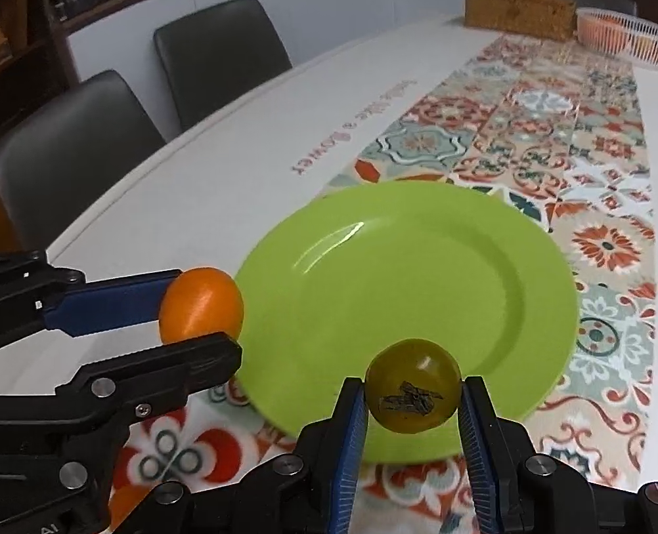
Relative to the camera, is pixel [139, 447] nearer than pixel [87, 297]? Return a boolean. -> false
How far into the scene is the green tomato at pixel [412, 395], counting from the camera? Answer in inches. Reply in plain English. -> Seen from the camera, the green tomato at pixel [412, 395] lies at a depth of 4.0 inches.
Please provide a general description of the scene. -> Black robotic grippers are working over a white table, with one holding a small, round, yellowish-green object and another holding a small orange object. A green plate rests on a colourful patterned runner. Dark chairs stand beside the table, and a basket and a brown box-like object are at its far end.
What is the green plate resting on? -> The green plate is resting on a patterned runner on the table.
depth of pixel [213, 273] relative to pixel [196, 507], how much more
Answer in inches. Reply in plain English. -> The range offset of pixel [213, 273] beyond pixel [196, 507] is 2.7 inches.
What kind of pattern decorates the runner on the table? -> Floral, tile-like pattern
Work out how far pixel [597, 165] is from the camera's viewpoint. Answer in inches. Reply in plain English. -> The depth of pixel [597, 165] is 13.0 inches.
